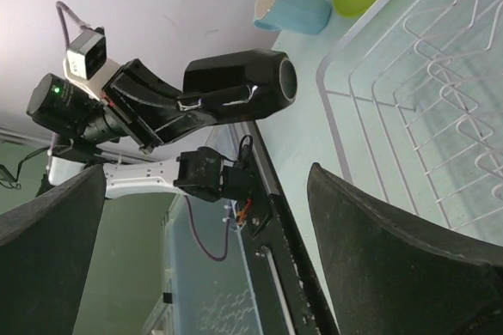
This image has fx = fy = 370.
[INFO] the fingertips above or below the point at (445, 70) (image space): below
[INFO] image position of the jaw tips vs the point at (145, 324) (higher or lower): higher
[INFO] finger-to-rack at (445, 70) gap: 35.5 cm
